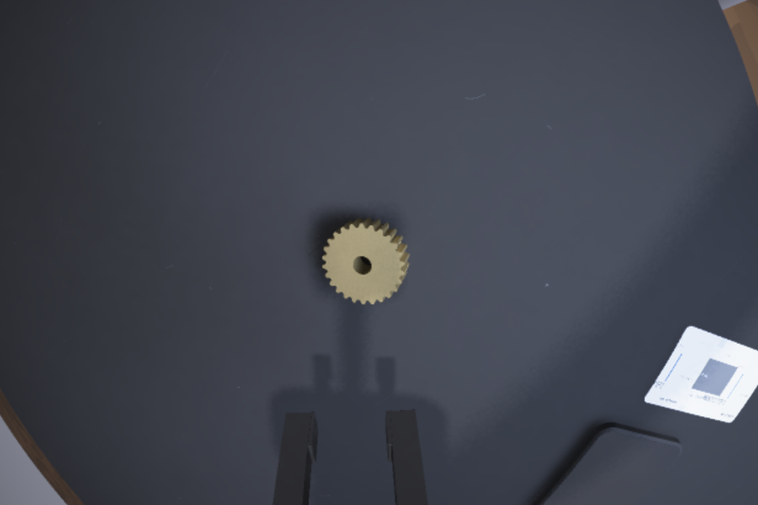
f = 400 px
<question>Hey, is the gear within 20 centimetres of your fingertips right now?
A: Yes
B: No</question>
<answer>A</answer>
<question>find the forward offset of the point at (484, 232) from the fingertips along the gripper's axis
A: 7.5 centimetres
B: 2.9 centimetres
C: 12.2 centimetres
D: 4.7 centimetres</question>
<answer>A</answer>
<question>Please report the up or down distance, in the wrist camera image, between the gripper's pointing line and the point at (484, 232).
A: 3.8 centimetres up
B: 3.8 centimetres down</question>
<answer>A</answer>
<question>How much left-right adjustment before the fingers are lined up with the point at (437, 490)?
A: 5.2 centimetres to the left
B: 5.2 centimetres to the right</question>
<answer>B</answer>
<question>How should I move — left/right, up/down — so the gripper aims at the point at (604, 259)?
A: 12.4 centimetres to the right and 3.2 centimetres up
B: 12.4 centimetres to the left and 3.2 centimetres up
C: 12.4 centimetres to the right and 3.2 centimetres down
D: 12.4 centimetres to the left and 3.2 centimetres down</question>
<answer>A</answer>
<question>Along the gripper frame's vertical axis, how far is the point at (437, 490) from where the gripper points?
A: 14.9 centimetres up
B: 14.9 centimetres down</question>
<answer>B</answer>
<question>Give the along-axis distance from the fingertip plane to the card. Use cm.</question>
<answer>2.1 centimetres</answer>
